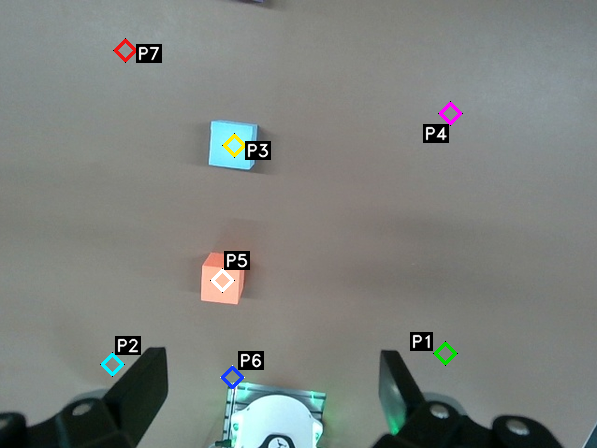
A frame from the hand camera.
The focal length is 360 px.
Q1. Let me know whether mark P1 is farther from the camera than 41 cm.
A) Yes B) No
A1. A

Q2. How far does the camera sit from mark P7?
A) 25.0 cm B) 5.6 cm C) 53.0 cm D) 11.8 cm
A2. C

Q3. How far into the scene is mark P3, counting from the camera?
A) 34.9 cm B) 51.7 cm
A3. B

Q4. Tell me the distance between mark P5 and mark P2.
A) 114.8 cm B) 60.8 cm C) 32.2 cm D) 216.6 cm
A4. C

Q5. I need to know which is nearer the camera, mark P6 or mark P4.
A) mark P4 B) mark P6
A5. A

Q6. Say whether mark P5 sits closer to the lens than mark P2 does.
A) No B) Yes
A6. B

